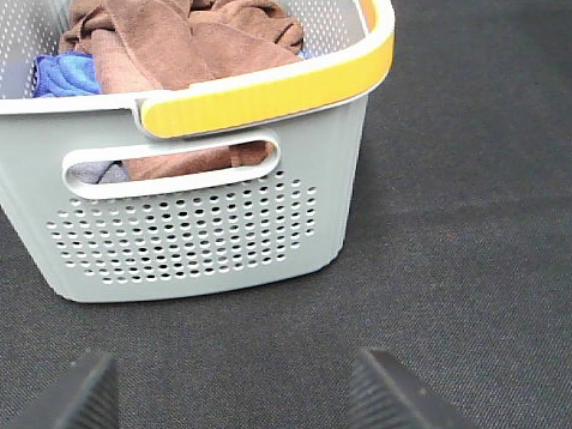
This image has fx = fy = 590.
In the comparison of the towel at (x=179, y=37) and the grey basket at (x=196, y=239), the gripper's nearest is the grey basket.
The alignment correction needed for the blue cloth at (x=61, y=76) in the end effector's frame is 137 mm to the left and 22 mm up.
Along the gripper's pointing direction, the blue cloth at (x=61, y=76) lies ahead of the fingertips by 419 mm.
